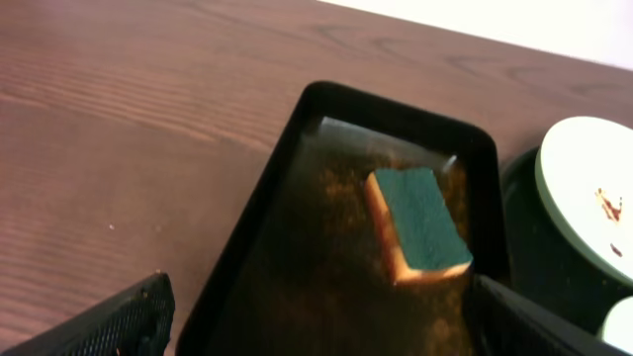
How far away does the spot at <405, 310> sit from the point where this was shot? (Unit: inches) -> 8.9
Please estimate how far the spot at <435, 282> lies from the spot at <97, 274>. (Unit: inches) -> 9.4
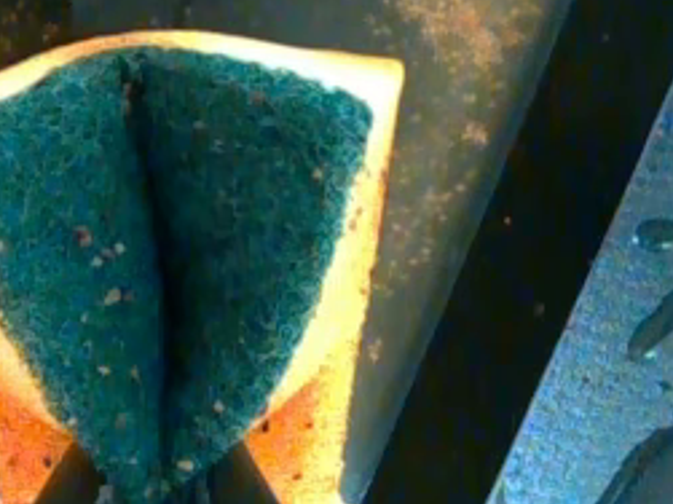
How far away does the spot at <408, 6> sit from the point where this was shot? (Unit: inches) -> 8.1
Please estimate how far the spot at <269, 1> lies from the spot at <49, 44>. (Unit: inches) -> 2.0
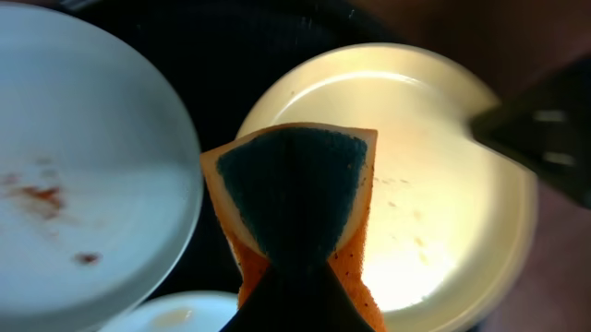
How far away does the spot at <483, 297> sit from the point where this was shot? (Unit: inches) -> 8.4
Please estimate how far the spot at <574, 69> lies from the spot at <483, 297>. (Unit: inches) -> 6.5
